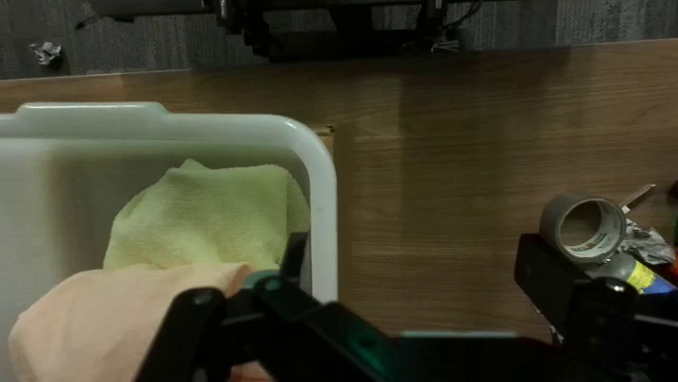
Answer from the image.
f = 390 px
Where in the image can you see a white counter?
The camera can't see the white counter from here.

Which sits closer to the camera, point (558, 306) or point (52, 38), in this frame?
Point (558, 306).

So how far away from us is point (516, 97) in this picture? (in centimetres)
51.6 cm.

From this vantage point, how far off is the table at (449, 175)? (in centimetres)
54.1 cm.

